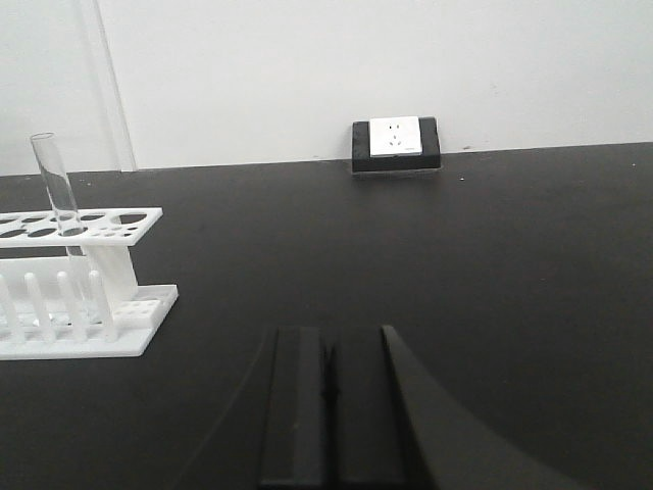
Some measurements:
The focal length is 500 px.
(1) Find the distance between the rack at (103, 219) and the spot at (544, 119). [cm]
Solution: 73.6
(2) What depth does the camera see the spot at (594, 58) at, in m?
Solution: 0.827
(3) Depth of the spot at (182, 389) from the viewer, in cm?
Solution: 35.8
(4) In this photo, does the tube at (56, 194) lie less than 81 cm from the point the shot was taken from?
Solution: Yes.
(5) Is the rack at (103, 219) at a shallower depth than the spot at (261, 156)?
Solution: Yes.
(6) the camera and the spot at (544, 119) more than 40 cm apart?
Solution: Yes.
